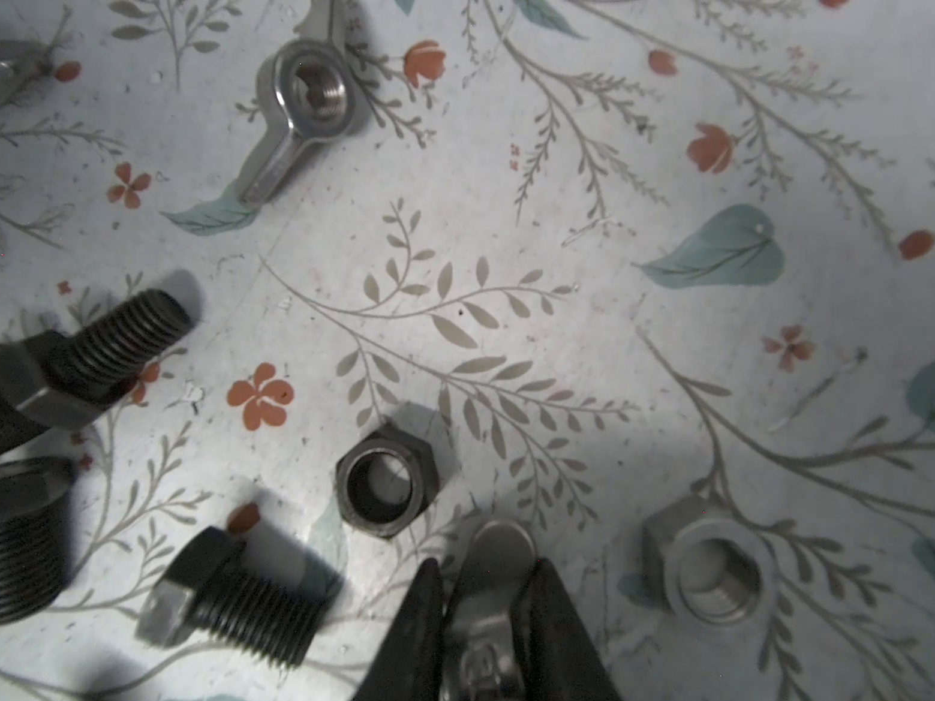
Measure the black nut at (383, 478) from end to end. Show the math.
True size: about 2.0 cm
Edge pixels: (355, 446), (416, 516)
Size in pixels = sqrt((416 - 355)^2 + (516 - 446)^2) = 93 px
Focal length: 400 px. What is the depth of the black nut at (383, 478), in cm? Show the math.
Depth = focal length * true size / size in pixels = 400 * 2.0 / 93 = 8.6 cm
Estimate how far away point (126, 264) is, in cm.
11.1
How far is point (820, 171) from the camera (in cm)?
9.9
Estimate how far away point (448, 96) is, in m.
0.107
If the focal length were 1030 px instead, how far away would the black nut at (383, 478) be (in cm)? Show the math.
Depth = focal length * true size / size in pixels = 1030 * 2.0 / 93 = 22.2 cm
